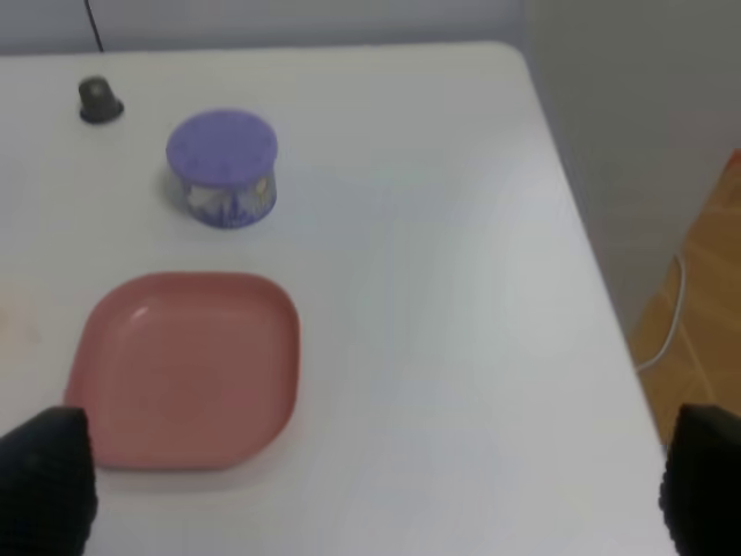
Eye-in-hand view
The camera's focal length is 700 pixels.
Question: Is the breadth of the pink plate seen at column 183, row 379 smaller than 28 centimetres? Answer yes or no.
Answer: Yes.

Question: how wide would u say the lid seen at column 220, row 150 is
[cm]
Answer: I'd say 7.5 centimetres.

Question: Range to the pink plate seen at column 183, row 379 (cm)?
Answer: The camera is 43.9 centimetres from the pink plate seen at column 183, row 379.

